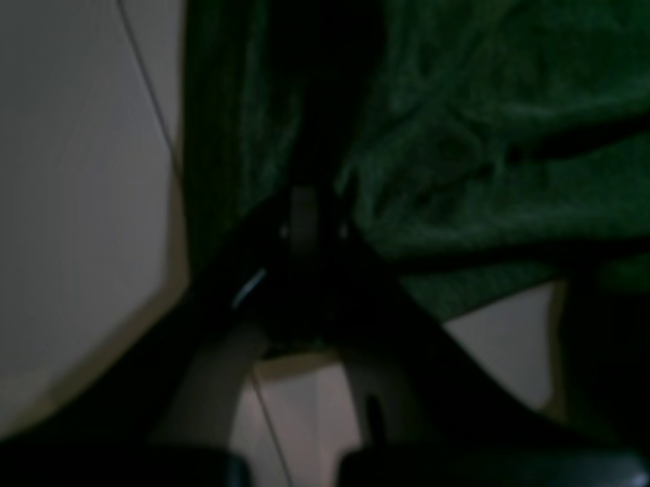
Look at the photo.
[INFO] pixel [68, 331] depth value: 108 millimetres
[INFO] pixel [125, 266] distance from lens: 110 millimetres
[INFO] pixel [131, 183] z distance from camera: 107 millimetres
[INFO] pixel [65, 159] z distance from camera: 102 millimetres
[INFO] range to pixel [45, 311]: 106 millimetres
